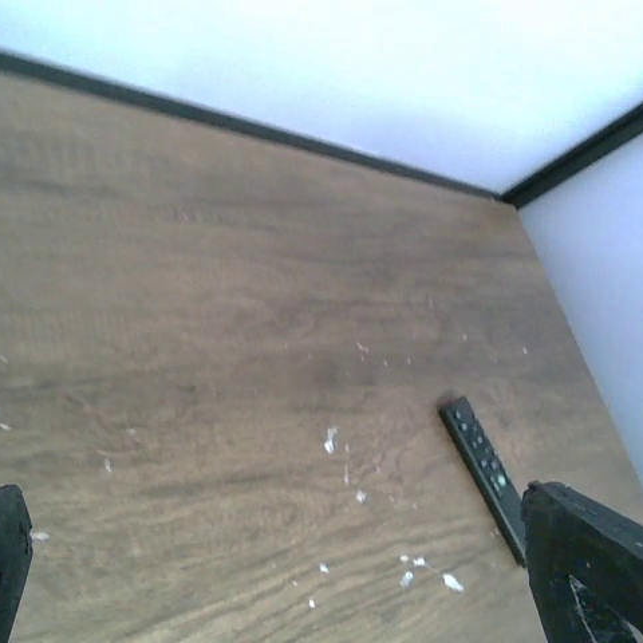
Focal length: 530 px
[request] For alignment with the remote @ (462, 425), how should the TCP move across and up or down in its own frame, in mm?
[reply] 172 millimetres right, 208 millimetres down
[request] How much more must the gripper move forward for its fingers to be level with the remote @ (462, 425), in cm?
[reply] 31.9 centimetres
